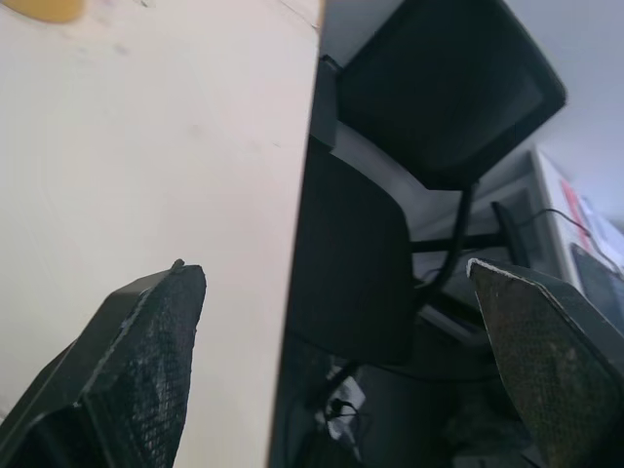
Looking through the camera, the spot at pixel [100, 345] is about 61 mm away.
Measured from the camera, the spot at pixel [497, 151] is 862 mm away.
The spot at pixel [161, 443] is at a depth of 70 mm.
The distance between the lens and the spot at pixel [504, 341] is 86 mm.
